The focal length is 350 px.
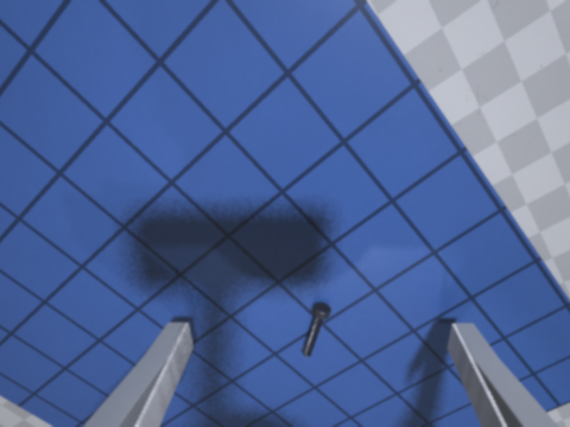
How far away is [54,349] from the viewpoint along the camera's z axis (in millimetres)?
178

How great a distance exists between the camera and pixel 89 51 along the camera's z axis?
118mm

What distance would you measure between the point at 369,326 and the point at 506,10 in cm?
12.9

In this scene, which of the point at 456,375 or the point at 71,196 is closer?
the point at 71,196

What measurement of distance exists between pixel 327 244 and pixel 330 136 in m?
0.04

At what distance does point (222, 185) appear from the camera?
133 millimetres

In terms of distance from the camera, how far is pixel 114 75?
0.12 metres

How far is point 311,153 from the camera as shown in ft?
0.41

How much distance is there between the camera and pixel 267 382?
0.575 feet

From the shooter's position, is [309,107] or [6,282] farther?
[6,282]

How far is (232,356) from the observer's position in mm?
170

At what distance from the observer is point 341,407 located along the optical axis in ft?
0.59

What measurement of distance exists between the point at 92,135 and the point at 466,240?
145mm

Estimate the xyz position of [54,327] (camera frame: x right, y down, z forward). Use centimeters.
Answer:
(-10.7, 5.3, 17.2)

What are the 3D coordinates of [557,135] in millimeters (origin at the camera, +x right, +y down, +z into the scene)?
(95, -27, 113)

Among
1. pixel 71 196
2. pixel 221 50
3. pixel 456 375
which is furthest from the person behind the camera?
pixel 456 375

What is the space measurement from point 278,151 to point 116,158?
59 mm

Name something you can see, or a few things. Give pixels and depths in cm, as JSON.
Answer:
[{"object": "bolt", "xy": [320, 316], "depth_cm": 14.5}]
